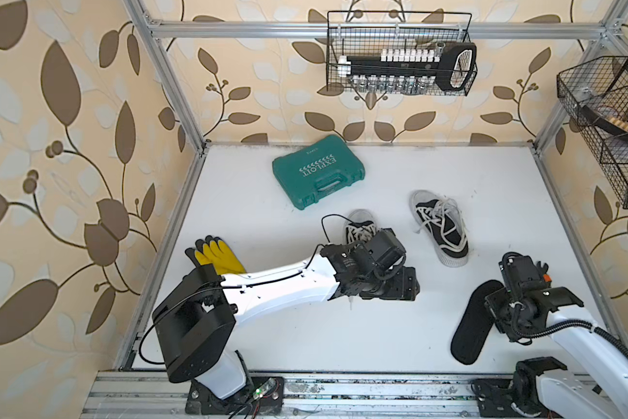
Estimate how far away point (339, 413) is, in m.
0.740
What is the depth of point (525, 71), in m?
1.053
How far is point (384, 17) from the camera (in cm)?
92.4
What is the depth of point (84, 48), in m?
0.738
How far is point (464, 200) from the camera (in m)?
1.092
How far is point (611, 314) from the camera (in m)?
0.915
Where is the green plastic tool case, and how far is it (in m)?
(313, 171), 1.089 m
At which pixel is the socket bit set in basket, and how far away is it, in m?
(452, 65), 0.850 m
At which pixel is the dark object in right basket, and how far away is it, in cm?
(585, 114), 78.3 cm
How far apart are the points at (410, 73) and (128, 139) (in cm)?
73.1
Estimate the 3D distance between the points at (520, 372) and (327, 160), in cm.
72.4
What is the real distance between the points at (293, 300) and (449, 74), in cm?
62.9
